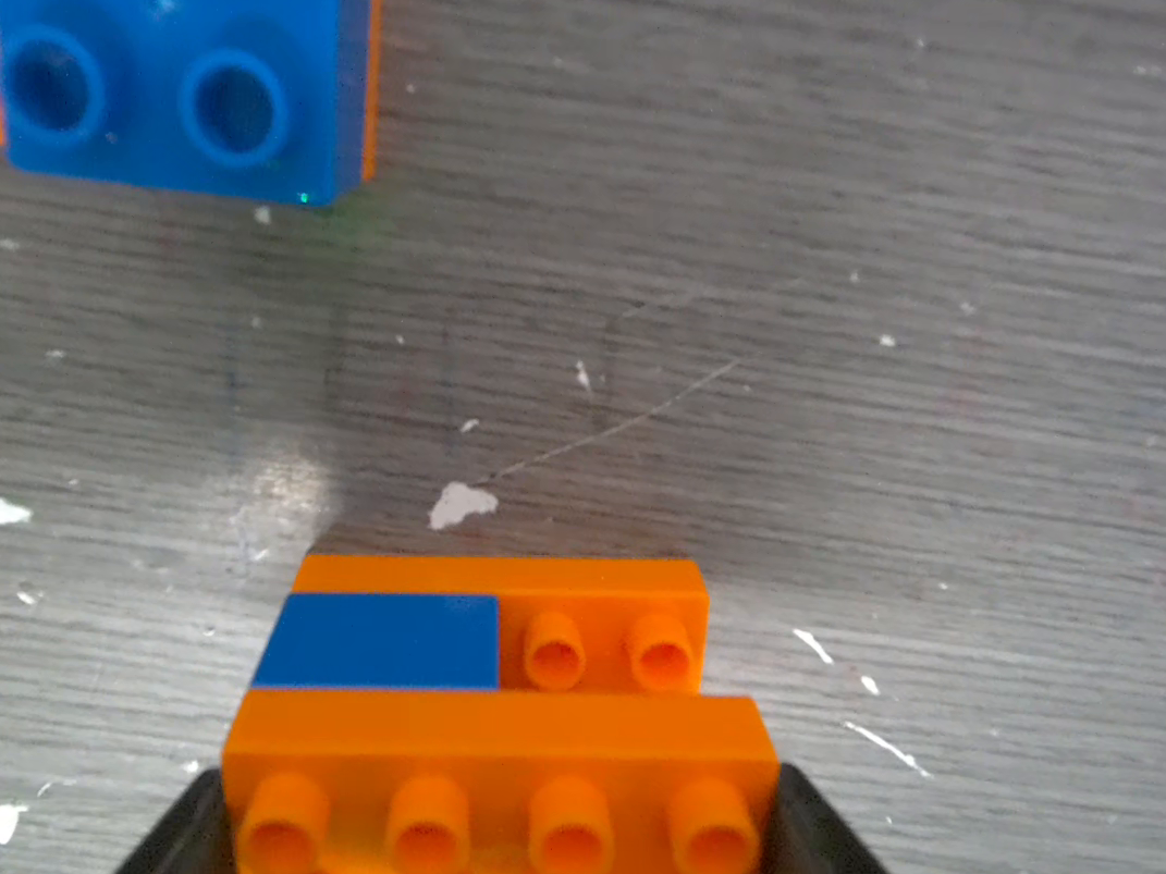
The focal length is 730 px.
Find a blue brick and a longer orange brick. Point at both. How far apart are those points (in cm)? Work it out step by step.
Blue brick: pixel (348, 639), depth ≈ 9.3 cm
Longer orange brick: pixel (544, 829), depth ≈ 7.7 cm
Gap in the image plane ≈ 2.8 cm
Depth gap = 9.3 - 7.7 = 1.6 cm
Total distance = sqrt(gap in the image plane^2 + depth gap^2) = sqrt(2.8^2 + 1.6^2) = 3.2 cm
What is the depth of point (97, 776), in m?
0.130
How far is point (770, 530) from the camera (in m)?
0.115
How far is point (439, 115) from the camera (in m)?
0.095
